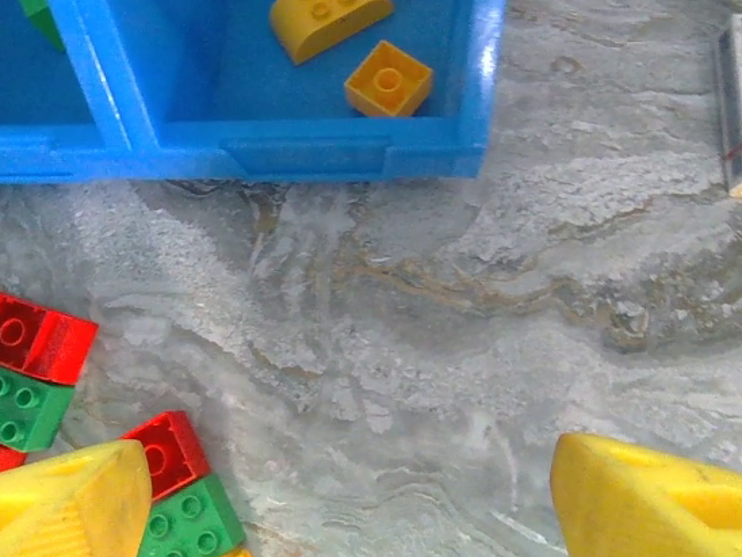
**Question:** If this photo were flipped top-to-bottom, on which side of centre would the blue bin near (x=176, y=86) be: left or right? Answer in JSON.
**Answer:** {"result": "left"}

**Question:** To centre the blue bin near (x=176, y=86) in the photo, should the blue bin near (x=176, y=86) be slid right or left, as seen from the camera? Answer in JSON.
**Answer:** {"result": "right"}

